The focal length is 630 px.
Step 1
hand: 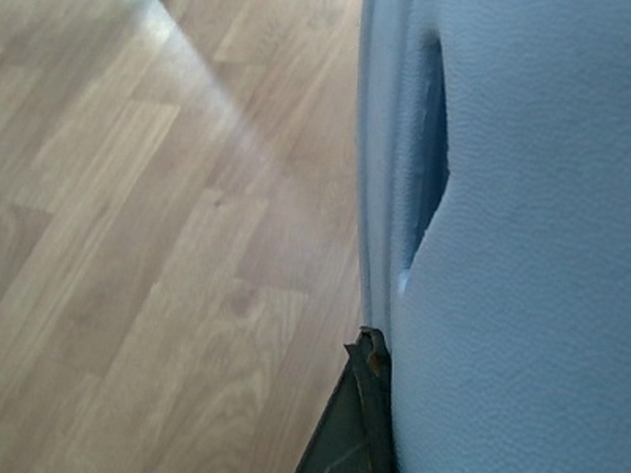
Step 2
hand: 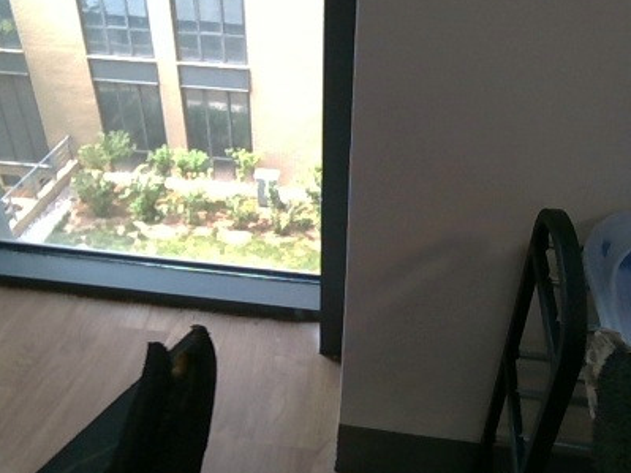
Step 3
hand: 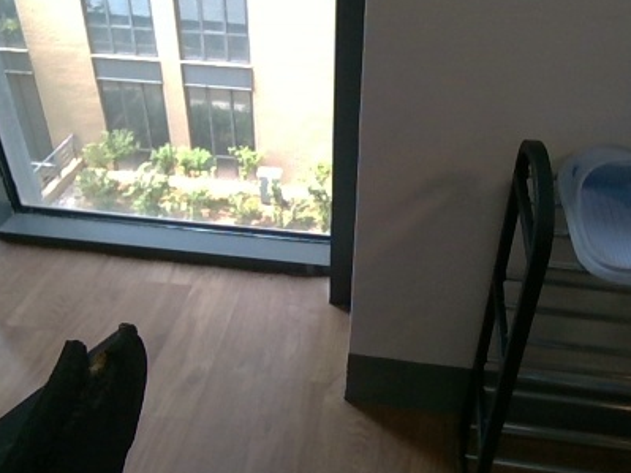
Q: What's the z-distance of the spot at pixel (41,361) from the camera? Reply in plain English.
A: That's 44.2 in.
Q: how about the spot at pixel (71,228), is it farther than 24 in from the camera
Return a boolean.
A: true
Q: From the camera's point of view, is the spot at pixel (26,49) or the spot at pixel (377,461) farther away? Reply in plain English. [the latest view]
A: My answer is the spot at pixel (26,49).
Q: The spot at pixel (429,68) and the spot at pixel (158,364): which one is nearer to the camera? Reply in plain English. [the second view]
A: The spot at pixel (158,364) is closest.
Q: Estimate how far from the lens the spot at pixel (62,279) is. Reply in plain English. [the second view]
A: 49.7 in from the camera.
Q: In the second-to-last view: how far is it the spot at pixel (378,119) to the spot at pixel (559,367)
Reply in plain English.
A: Around 10.4 in, point to point.
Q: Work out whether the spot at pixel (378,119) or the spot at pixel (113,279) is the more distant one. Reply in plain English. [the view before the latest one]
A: The spot at pixel (113,279), I'd say.
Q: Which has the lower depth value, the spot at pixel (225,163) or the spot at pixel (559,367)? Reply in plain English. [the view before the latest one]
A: Pretty sure it's the spot at pixel (559,367).
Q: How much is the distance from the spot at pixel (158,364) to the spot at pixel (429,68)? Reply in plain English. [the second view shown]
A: They're about 19.4 in apart.
